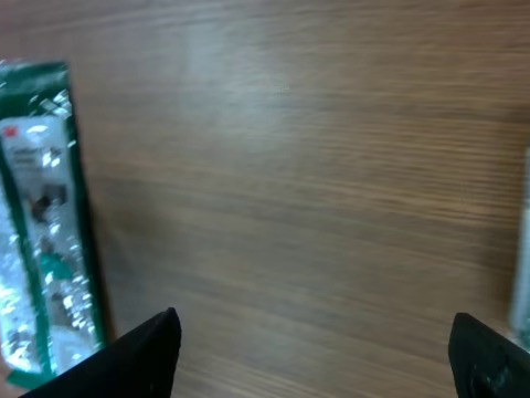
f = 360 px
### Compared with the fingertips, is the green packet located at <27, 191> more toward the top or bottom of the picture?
The green packet located at <27, 191> is nearer the top of the picture than the fingertips.

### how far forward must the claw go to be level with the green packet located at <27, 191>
Something like 19.0 centimetres.

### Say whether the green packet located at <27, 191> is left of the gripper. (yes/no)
Yes

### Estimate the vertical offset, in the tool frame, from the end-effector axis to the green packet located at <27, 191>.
Move the gripper 4.3 centimetres down.

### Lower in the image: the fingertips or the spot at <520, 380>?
In the image, the spot at <520, 380> appears lower than the fingertips.

